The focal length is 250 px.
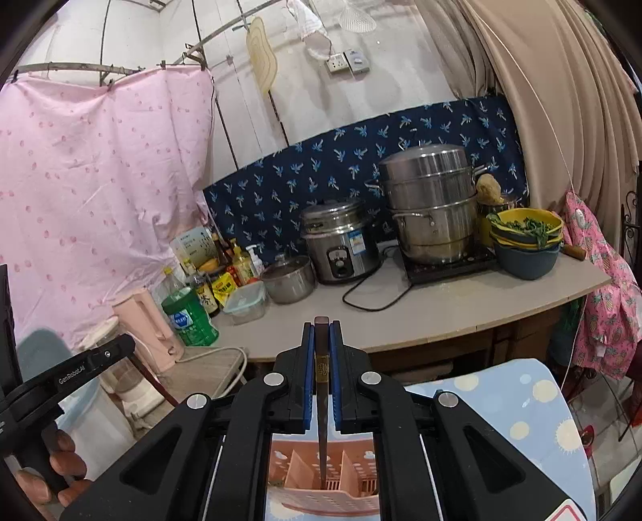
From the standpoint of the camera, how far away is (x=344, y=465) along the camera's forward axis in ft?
0.704

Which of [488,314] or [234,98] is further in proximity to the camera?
[234,98]

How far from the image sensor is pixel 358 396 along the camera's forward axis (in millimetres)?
70

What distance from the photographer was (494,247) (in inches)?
23.46

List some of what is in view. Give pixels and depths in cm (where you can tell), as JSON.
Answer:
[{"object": "dark brown chopstick", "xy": [322, 433]}, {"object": "blue dotted table", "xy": [517, 412]}, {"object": "pink basket", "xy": [305, 471], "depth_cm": 24.3}]

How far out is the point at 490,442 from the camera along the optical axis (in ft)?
0.134

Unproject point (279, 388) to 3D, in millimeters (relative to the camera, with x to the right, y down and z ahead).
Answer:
(-14, 37, 71)

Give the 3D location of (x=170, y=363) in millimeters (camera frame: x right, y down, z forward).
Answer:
(-448, 277, 594)

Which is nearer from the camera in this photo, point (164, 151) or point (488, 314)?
point (488, 314)

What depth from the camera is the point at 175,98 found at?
0.782 metres

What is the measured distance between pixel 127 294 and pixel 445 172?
91.9 centimetres

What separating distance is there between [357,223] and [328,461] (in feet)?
2.187

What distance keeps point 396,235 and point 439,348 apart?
58.0cm

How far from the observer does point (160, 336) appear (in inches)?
22.43

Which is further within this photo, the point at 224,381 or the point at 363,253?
the point at 363,253

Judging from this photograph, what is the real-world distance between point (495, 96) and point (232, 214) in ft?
4.333

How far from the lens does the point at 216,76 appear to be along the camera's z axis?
0.909m

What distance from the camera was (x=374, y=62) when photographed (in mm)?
799
